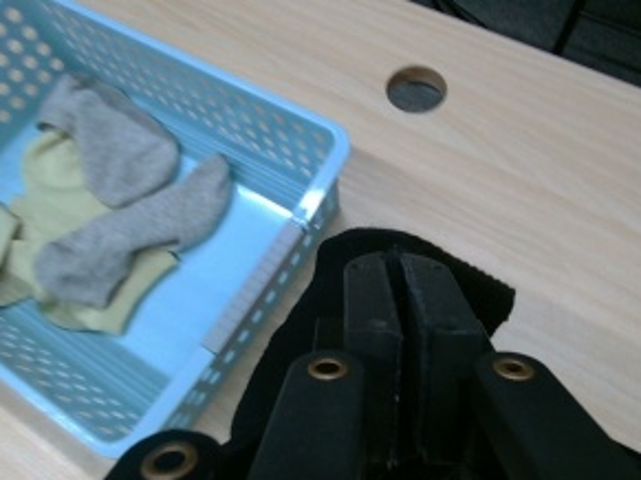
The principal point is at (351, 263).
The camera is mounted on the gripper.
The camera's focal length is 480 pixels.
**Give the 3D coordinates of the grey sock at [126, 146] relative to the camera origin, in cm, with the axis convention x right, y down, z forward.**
(-17.5, -9.1, 37.1)

